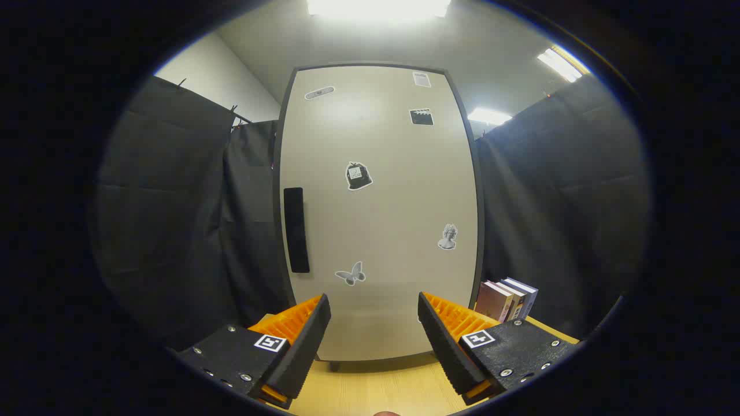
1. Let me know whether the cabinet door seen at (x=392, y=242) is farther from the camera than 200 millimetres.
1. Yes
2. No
1.
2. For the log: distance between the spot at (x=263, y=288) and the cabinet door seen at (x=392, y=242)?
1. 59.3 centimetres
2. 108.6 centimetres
2.
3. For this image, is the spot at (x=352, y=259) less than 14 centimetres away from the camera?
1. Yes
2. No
2.
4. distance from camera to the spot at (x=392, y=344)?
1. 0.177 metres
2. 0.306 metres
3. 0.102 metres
2.
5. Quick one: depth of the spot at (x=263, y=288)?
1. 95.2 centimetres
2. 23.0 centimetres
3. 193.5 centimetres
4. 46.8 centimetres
1.
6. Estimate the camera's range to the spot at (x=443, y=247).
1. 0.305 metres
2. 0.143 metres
1.
